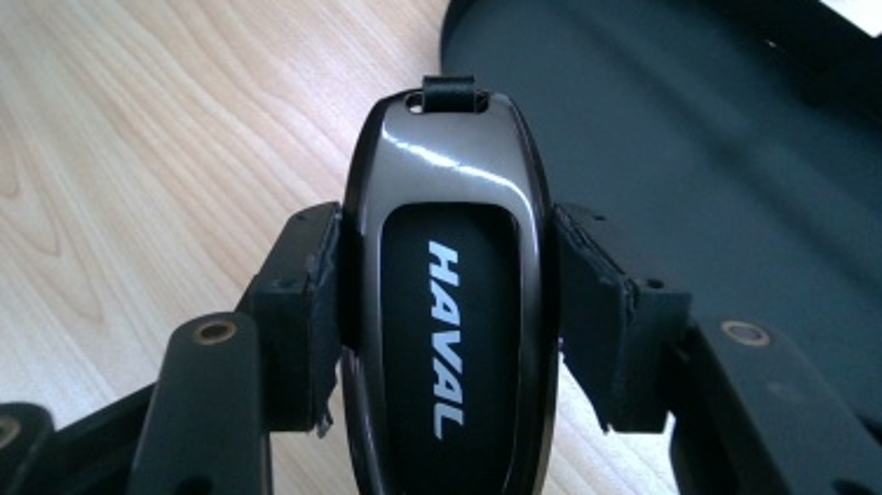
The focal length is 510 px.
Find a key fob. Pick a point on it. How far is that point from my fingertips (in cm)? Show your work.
Where the fingertips would meet: pixel (443, 242), depth ≈ 11.2 cm
Key fob: pixel (449, 315), depth ≈ 8.6 cm
Forward = object depth − fingertip depth = 8.6 − 11.2 = -2.6 cm
Right of the fingertips ≈ -0.1 cm
Down from the fingertips ≈ 1.1 cm
Total distance = √(forward² + right² + down²) = √((-2.6)² + (-0.1)² + 1.1²) = 2.8 cm
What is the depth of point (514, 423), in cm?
8.4
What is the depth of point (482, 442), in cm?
8.4
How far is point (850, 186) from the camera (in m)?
0.222
